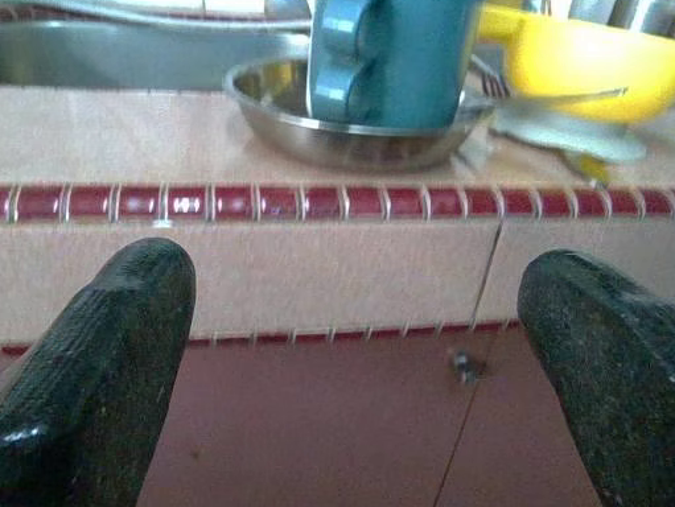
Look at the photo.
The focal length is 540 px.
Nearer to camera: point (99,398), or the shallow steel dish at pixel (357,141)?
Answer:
Point (99,398)
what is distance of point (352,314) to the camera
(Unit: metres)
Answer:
0.275 metres
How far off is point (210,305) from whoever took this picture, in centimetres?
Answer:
25.4 centimetres
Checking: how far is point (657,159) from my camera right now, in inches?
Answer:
13.0 inches
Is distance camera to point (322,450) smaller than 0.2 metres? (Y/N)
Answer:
N
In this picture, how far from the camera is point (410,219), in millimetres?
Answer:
250 millimetres
